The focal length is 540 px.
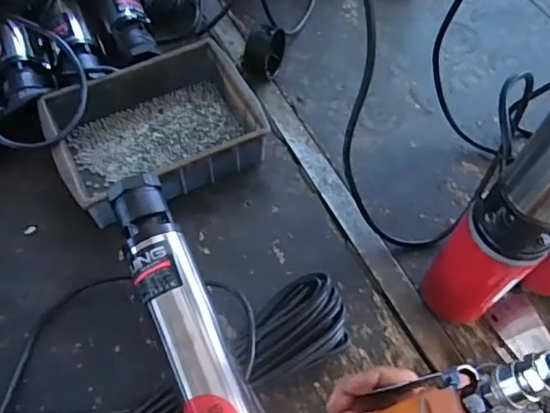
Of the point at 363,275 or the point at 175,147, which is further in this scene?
the point at 175,147

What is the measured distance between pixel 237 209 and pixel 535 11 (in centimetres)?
63.7

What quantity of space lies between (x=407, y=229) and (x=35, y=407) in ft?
1.52

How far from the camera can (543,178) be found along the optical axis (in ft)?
1.33

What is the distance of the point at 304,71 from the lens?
81.2 cm

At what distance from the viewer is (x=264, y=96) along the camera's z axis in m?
0.78

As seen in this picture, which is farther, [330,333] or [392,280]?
[392,280]

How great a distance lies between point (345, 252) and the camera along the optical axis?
661mm

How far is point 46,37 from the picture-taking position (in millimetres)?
741

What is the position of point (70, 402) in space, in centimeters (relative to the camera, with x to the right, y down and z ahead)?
(-21.3, 20.4, 57.1)

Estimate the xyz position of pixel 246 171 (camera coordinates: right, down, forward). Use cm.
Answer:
(-3.7, -4.7, 72.0)

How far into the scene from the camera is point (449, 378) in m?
0.32

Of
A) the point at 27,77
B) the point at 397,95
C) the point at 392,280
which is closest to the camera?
the point at 392,280

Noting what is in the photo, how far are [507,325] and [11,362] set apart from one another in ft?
1.81

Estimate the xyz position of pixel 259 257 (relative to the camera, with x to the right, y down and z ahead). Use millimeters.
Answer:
(-19, 62, 660)

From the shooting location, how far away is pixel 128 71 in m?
0.72

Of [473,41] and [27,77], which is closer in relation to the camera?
[27,77]

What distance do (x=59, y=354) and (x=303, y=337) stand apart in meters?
0.27

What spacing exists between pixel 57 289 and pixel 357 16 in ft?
2.03

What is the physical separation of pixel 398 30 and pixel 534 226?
524 millimetres

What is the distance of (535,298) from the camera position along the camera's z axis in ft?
2.08

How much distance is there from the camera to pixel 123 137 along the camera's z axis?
0.73 metres

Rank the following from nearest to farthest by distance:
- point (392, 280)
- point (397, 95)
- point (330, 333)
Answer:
point (330, 333) < point (392, 280) < point (397, 95)
